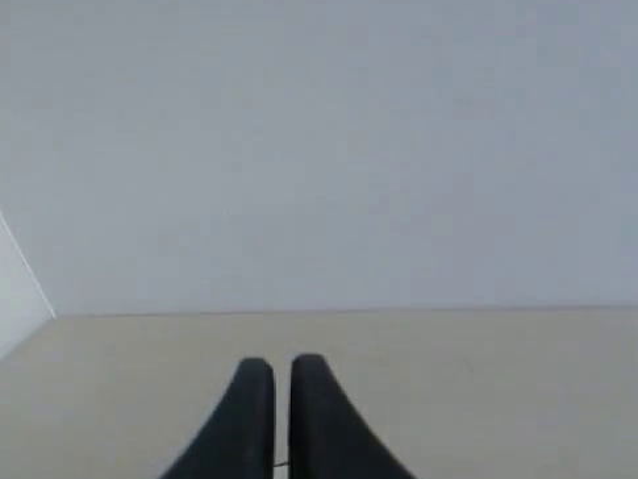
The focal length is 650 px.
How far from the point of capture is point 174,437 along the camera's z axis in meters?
0.751

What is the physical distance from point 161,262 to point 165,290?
0.174 feet

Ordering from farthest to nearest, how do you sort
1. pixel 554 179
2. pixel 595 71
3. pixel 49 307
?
pixel 49 307, pixel 554 179, pixel 595 71

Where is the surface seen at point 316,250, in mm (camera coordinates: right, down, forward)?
(-4, 14, 840)

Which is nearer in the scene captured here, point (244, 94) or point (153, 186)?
point (244, 94)

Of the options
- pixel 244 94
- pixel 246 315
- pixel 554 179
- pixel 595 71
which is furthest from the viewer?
pixel 246 315

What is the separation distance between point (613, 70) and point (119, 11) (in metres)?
0.532

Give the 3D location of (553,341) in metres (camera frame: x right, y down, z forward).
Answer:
(0.251, 0.109, 0.719)

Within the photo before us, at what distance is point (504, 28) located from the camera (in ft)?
2.013

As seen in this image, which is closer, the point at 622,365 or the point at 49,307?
the point at 622,365

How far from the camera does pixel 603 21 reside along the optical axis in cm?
58.3

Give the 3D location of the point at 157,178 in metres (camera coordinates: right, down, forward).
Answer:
(-0.220, -0.083, 0.869)

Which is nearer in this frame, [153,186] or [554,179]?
[554,179]

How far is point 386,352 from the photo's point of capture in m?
0.788

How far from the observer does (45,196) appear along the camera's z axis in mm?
973

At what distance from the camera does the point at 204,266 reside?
931mm

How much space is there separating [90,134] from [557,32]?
23.35 inches

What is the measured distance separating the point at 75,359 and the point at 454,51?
0.732 metres

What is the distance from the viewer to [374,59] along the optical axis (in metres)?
0.672

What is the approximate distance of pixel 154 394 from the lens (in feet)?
2.783

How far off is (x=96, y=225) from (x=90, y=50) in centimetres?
28.1

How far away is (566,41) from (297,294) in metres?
0.462

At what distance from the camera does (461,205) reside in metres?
0.731
